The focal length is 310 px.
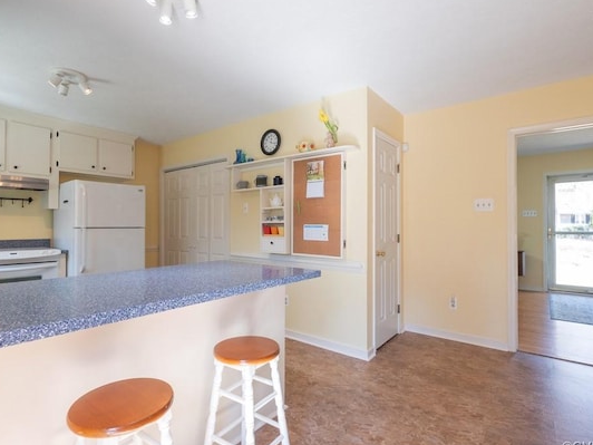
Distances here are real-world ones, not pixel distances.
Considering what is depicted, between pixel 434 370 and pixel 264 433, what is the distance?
5.00 ft

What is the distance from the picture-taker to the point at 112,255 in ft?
10.7

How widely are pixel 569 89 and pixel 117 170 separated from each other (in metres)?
4.72

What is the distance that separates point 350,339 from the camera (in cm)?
285

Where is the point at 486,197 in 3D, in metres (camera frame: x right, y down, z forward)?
(1.83, -0.24, 3.14)

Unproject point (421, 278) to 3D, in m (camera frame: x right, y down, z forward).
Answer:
(1.35, 0.60, 3.46)

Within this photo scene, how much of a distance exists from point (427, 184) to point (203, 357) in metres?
2.91

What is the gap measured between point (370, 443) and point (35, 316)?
1.72 meters

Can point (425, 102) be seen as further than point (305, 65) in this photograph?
Yes

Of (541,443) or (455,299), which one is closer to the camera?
(541,443)

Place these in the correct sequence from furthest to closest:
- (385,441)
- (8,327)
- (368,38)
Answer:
(368,38)
(385,441)
(8,327)

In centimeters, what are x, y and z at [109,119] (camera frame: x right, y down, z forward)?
(-215, -118, 341)

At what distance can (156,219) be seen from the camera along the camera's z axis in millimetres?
4646

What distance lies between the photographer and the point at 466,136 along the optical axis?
3.23 metres

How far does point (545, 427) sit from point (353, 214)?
1829mm

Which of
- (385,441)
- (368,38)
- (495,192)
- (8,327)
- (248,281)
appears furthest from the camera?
(495,192)

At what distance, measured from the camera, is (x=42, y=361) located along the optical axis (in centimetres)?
94

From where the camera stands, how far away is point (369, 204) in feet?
9.27

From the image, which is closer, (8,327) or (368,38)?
(8,327)

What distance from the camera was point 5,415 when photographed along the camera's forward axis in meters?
0.87

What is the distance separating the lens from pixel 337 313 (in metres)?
2.95

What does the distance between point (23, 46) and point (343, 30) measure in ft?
6.98

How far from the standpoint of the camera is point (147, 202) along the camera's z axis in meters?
4.52
